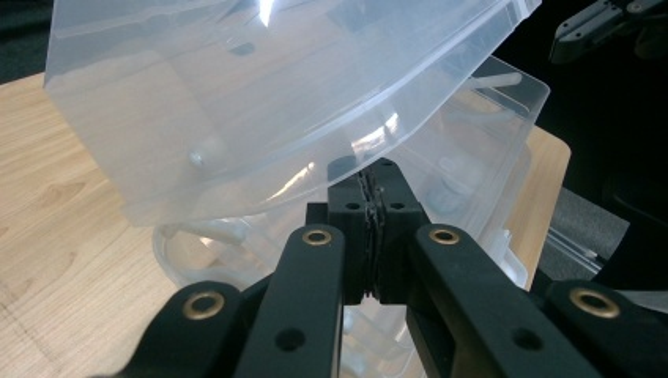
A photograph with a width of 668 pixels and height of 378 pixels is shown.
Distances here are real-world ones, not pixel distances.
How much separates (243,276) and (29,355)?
6.02 inches

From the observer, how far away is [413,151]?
42.8 cm

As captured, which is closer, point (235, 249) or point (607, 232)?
point (235, 249)

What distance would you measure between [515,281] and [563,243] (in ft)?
4.436

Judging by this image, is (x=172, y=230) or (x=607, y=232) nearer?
(x=172, y=230)

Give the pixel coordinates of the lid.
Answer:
(260,103)

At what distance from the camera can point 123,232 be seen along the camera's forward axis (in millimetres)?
308

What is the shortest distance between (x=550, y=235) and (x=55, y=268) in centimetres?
157.1

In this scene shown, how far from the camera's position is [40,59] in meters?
1.357

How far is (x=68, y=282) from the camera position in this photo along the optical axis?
0.273 meters

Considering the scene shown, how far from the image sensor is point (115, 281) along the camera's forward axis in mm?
281

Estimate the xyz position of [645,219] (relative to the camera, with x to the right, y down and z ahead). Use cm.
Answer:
(39.8, 3.9, 43.4)

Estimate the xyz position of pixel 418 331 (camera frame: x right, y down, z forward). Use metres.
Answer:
(0.019, 0.032, 0.076)

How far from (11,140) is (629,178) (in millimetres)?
751

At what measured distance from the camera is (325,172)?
0.103m

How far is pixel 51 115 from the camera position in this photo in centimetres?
37.4

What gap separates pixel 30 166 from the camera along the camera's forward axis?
0.331 m

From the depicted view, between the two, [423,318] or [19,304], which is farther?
[19,304]
